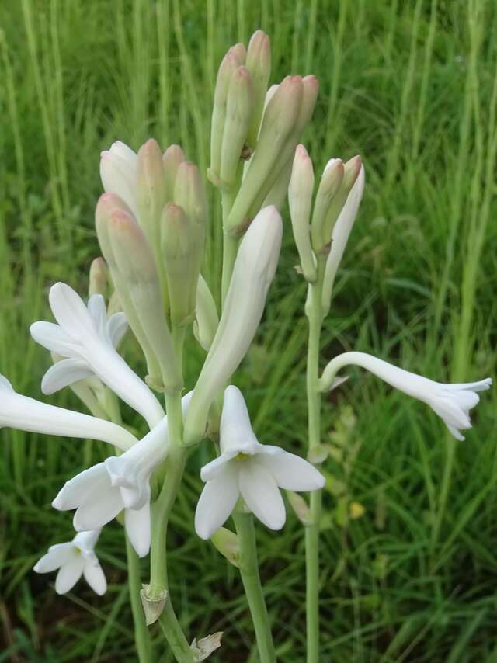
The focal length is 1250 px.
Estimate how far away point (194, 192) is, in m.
0.31
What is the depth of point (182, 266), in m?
0.31
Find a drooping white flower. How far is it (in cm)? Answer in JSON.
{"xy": [119, 488], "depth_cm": 32.1}
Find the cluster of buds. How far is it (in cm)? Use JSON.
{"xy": [255, 130], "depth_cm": 34.5}
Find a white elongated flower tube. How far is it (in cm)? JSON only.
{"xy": [238, 316], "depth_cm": 32.3}
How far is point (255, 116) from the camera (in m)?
0.34
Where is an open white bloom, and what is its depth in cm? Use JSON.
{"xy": [418, 388], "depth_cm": 38.4}
